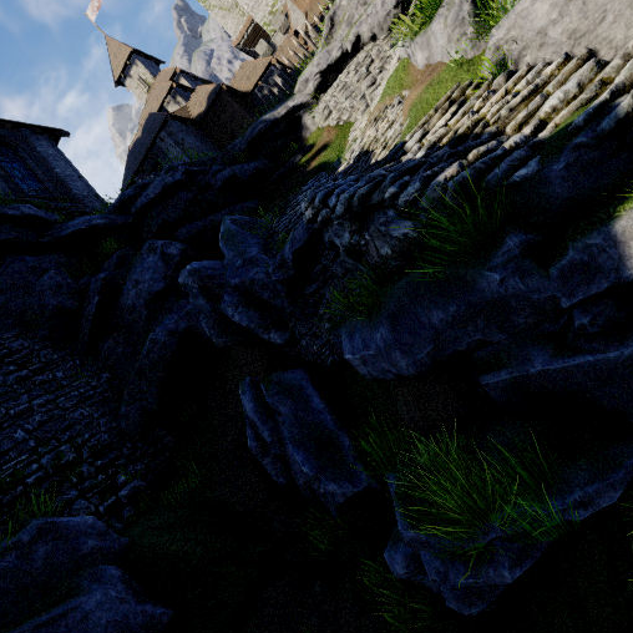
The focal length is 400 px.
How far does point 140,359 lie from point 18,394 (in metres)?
3.39

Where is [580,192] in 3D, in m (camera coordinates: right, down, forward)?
(2.35, -1.11, 3.51)

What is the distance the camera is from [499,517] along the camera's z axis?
3659 mm

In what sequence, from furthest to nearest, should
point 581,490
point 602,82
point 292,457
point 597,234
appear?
point 292,457 > point 602,82 > point 581,490 > point 597,234

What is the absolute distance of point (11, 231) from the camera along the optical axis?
14191 millimetres

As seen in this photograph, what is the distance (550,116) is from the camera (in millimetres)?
4871

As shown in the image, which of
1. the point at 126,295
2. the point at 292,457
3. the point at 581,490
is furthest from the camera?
the point at 126,295

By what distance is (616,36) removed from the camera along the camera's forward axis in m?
4.87

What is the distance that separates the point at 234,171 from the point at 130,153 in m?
15.4

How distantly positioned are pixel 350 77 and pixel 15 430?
1805cm

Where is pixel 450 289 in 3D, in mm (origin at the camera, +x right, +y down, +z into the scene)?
(1383, -282, 4105)

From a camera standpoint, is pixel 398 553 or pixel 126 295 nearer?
pixel 398 553

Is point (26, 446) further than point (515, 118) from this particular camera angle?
Yes

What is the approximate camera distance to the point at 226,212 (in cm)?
1685

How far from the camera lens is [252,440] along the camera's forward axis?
30.6ft

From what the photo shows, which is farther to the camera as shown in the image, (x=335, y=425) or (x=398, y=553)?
(x=335, y=425)

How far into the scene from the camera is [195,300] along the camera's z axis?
437 inches

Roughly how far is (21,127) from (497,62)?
74.6ft

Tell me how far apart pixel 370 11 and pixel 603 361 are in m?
18.5

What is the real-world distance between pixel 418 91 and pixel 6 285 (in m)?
14.2

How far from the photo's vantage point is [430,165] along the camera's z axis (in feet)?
17.6

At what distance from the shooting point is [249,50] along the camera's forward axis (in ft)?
169

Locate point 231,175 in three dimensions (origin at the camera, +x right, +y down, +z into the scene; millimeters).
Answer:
(-3753, -6236, 17314)
